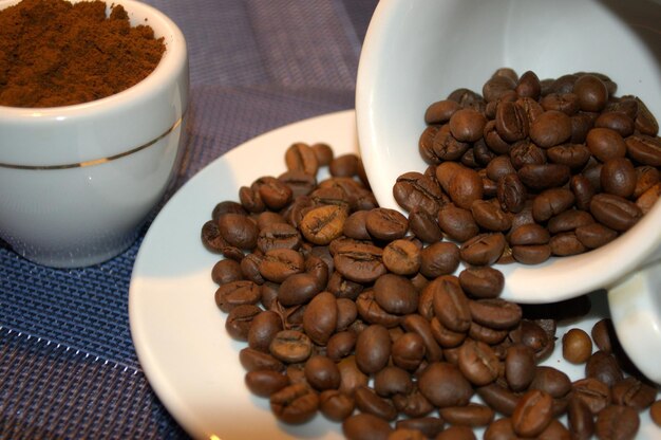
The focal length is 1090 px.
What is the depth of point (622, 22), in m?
0.258
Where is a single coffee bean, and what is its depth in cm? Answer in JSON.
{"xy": [321, 317], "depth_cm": 22.1}
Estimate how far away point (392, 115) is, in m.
0.252
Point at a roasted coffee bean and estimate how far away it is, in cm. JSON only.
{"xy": [468, 415], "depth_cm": 20.9}
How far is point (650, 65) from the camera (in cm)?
25.5
